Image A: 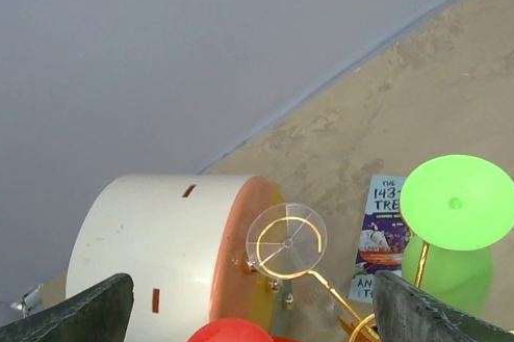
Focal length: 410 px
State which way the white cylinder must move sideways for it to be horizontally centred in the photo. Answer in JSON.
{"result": "right"}
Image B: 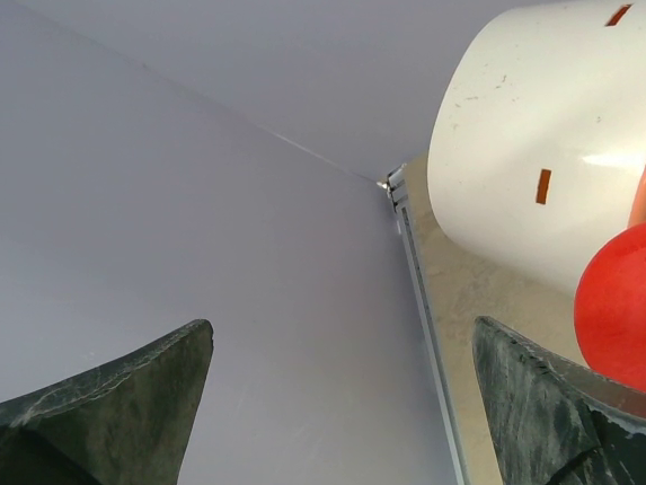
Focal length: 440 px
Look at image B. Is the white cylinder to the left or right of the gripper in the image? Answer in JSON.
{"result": "right"}
